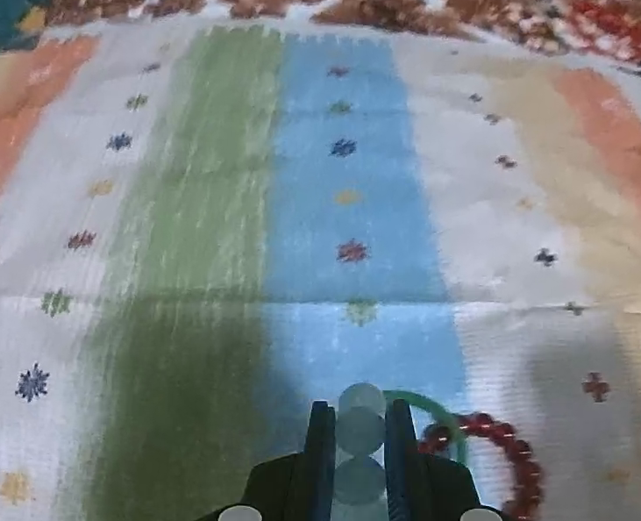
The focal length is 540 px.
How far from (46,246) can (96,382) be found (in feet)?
0.397

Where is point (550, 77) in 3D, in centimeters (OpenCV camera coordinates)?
(27.4, -22.5, 58.5)

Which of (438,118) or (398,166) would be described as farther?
(438,118)

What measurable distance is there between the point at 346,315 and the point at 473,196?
0.161m

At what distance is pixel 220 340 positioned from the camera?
12.07 inches

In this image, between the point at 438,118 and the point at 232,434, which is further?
the point at 438,118

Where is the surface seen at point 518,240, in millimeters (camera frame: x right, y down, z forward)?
(146, -16, 381)

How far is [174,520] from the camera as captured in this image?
0.757 feet

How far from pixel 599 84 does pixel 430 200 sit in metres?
0.376

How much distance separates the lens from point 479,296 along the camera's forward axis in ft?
1.120

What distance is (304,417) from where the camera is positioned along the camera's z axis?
0.916ft

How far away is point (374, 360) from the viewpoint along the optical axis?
30.5 cm

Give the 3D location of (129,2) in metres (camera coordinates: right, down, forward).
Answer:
(-0.261, -0.349, 0.637)

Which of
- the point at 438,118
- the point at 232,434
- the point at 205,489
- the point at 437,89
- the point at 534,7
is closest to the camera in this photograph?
the point at 205,489

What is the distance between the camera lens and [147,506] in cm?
23.4

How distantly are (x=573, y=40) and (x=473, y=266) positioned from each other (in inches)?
20.38

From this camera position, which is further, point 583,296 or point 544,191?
point 544,191

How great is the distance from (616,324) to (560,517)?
0.150 metres

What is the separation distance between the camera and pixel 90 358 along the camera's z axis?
0.287 m

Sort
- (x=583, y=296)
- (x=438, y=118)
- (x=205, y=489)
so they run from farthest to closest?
(x=438, y=118)
(x=583, y=296)
(x=205, y=489)

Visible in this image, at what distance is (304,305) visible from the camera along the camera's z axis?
12.88 inches

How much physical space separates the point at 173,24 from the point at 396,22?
280mm

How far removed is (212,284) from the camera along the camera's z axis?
0.335m
